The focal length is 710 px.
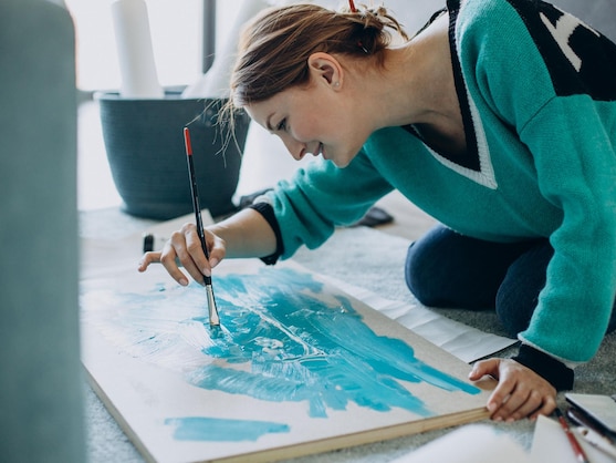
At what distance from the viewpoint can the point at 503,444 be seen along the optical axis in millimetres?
600

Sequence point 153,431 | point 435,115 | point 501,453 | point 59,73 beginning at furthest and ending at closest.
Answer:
point 435,115, point 153,431, point 501,453, point 59,73

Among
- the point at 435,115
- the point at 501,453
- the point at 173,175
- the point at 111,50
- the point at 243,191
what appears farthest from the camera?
the point at 111,50

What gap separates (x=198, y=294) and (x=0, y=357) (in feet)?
2.02

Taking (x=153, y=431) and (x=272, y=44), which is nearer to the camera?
(x=153, y=431)

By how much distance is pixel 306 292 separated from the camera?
43.4 inches

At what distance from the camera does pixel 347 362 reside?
2.83ft

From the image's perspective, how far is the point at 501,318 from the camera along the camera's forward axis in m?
1.07

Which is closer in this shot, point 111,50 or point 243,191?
point 243,191

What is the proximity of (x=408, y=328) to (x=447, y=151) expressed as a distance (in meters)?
0.27

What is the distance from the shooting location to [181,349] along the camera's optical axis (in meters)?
0.90

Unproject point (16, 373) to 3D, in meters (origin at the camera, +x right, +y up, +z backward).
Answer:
(-0.20, -0.10, -0.49)

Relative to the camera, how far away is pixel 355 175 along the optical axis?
121 cm

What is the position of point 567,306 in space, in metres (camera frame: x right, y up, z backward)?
(0.29, -0.08, -0.81)

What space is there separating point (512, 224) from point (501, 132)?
0.61 ft

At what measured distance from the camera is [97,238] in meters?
1.44

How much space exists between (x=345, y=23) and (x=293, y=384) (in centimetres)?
50

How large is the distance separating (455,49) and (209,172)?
0.83 metres

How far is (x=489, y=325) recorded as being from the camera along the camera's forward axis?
1.13 metres

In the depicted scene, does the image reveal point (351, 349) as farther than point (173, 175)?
No

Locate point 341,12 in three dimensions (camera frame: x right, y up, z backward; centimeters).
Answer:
(5, 31, -101)

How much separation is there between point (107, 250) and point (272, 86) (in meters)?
0.60

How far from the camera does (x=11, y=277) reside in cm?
47
